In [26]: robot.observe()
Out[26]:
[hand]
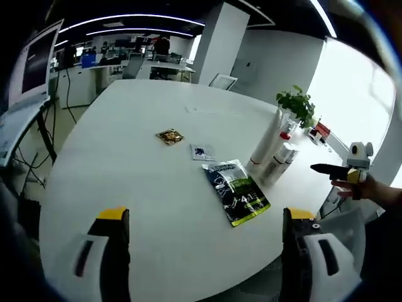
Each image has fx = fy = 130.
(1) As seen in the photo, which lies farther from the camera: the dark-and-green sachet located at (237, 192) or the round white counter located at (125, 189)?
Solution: The more distant is the dark-and-green sachet.
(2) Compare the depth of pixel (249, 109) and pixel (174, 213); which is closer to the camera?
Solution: Pixel (174, 213) is nearer.
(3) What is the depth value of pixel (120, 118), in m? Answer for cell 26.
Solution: 0.384 m.
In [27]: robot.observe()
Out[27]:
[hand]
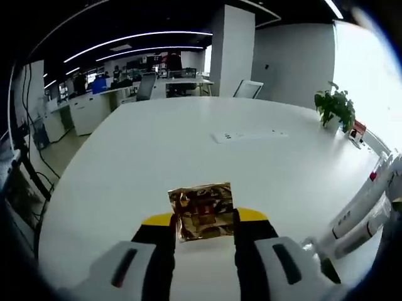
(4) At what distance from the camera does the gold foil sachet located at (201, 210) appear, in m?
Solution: Somewhere near 0.117 m.
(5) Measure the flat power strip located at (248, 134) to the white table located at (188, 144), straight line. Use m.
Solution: 0.194 m
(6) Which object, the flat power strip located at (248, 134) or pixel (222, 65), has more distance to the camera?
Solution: Pixel (222, 65) sits farther back.
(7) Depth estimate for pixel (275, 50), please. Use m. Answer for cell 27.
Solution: The depth is 2.092 m.
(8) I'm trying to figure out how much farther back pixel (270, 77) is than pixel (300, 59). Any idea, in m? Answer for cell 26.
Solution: Approximately 0.732 m.
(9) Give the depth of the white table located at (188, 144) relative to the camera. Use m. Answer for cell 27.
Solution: Looks like 0.342 m.
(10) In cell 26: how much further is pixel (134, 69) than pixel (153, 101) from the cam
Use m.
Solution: The gap is 0.935 m.
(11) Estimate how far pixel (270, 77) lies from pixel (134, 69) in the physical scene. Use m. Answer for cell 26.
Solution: 2.723 m or so.
